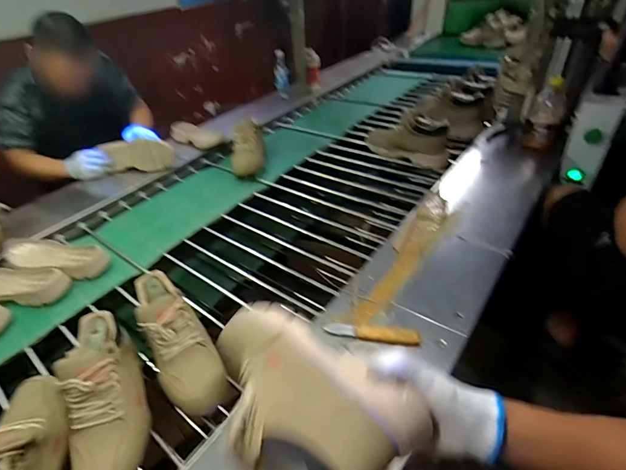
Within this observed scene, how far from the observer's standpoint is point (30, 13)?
1212mm

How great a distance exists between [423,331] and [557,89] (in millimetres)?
885

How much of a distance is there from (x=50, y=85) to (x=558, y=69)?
1.708m

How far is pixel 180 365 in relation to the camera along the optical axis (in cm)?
58.2

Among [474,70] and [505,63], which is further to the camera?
[474,70]

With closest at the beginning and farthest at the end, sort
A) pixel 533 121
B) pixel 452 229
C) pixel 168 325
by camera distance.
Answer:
pixel 168 325
pixel 452 229
pixel 533 121

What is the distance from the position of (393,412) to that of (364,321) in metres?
0.321

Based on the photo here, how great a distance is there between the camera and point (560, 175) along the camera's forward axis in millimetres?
1243

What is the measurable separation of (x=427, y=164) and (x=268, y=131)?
685 mm

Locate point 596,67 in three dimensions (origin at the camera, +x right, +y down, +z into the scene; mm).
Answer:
(786, -466, 1082)

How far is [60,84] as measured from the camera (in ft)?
4.310

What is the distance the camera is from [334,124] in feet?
5.189

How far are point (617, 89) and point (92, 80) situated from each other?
175.5 cm

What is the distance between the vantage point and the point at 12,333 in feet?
2.361

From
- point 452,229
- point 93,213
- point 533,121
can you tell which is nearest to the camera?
point 452,229

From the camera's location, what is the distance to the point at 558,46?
1080 millimetres

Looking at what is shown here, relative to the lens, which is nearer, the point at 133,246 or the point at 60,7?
the point at 133,246

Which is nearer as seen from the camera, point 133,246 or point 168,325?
point 168,325

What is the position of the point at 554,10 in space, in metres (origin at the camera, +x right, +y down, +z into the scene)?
(0.646, -0.605, 1.037)

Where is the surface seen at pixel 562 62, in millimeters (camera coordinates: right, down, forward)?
(706, -492, 1099)

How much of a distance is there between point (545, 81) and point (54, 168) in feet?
5.562

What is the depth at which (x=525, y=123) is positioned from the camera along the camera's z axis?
4.092 ft

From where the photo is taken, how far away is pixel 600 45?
43.81 inches
